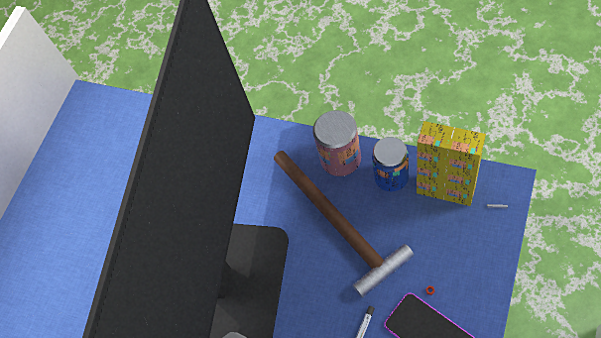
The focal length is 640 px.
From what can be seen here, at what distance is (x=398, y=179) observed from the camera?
1081mm

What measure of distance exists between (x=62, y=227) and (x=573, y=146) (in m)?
1.532

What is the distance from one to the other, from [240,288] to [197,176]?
0.267m

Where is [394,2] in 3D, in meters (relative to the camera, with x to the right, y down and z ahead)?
(0.343, -0.609, 2.378)

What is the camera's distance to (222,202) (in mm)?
999

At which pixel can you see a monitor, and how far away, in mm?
(176, 251), 827 mm

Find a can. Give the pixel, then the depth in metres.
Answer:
(337, 143), 1.058 metres

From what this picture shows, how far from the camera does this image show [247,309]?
105.3 cm

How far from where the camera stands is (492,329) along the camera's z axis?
0.987 metres

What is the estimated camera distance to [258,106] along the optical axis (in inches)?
88.88

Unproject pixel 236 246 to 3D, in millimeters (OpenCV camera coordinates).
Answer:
(-111, 134, 1109)

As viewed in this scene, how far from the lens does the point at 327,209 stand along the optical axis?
1.098 meters

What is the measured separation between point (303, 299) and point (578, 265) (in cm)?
110.3

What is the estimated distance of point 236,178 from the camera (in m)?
1.061

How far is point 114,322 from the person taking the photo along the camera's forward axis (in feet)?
2.210

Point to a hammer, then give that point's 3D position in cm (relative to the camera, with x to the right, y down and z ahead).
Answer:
(347, 231), at (7.9, 10.5, 107.3)

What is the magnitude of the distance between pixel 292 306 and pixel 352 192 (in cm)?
22.8
